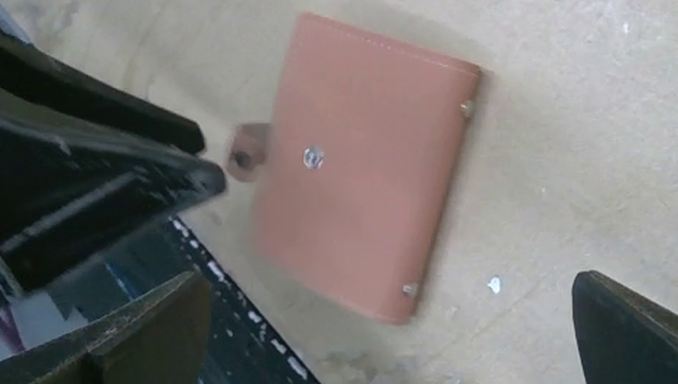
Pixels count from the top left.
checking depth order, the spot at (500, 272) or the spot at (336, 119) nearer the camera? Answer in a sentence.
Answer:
The nearer one is the spot at (500, 272).
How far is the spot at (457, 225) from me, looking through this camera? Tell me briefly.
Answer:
Looks like 24.0 cm.
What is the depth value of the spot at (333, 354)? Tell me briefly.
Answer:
28.5 cm.
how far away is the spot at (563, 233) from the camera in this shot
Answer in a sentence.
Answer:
It's about 21.1 cm away.
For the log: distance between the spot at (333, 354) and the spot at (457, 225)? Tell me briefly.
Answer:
approx 9.0 cm
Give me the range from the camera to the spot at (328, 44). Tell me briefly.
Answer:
Approximately 26.3 cm.
